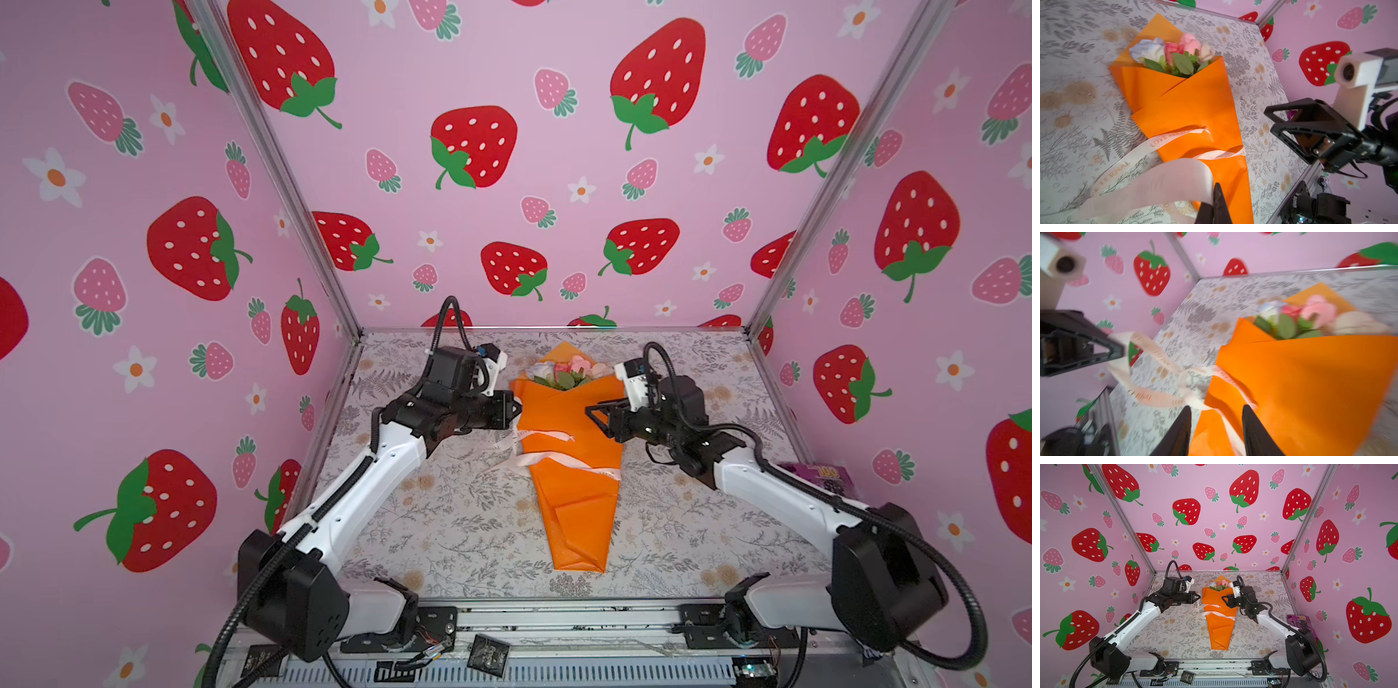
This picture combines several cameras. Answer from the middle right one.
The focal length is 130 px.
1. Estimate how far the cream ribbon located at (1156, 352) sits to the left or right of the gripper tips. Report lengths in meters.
Left by 0.091 m.
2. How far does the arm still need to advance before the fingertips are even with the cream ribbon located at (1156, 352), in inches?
4.1 in.
